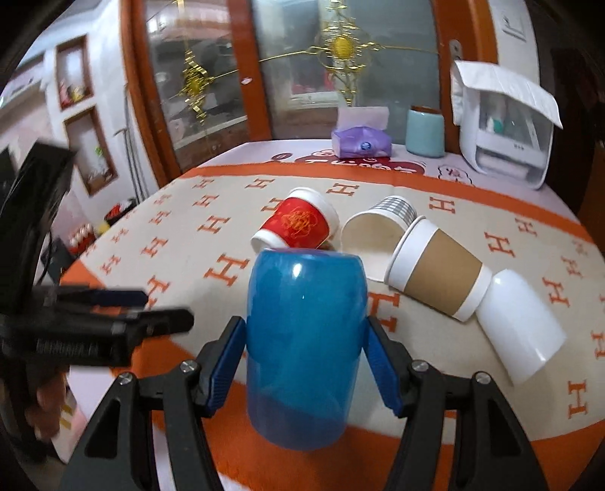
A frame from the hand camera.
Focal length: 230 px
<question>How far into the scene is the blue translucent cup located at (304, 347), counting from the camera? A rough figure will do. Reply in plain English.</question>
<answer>Close to 96mm.</answer>
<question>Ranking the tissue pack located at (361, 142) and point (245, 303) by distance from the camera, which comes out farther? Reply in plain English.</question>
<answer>The more distant is the tissue pack located at (361, 142).</answer>
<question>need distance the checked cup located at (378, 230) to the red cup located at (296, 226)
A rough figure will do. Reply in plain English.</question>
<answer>Around 75mm, point to point.</answer>
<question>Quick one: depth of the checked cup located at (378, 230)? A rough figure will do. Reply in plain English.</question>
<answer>Roughly 192mm.</answer>
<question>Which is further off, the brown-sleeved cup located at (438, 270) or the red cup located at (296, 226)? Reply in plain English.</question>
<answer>The red cup is deeper.</answer>
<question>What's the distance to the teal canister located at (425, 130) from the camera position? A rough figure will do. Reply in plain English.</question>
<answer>446mm or so.</answer>
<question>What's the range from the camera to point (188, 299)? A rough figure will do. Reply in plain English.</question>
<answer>The camera is 229mm from point (188, 299).</answer>
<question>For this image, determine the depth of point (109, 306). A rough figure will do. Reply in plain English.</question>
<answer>It's roughly 141mm from the lens.</answer>
